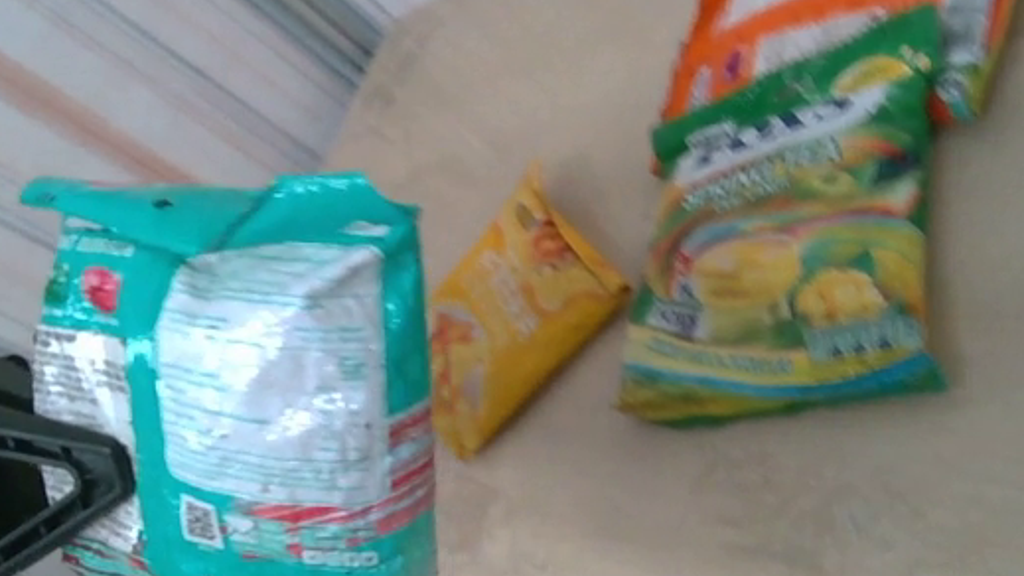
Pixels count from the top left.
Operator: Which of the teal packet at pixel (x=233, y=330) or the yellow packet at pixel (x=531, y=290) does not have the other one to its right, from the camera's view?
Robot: the yellow packet
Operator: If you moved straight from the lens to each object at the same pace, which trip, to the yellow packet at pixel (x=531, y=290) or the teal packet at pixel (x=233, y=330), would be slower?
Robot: the yellow packet
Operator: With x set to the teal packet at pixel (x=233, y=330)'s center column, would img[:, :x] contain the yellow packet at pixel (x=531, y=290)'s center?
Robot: no
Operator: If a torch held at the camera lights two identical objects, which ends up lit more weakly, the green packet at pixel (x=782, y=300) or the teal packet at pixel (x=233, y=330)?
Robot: the green packet
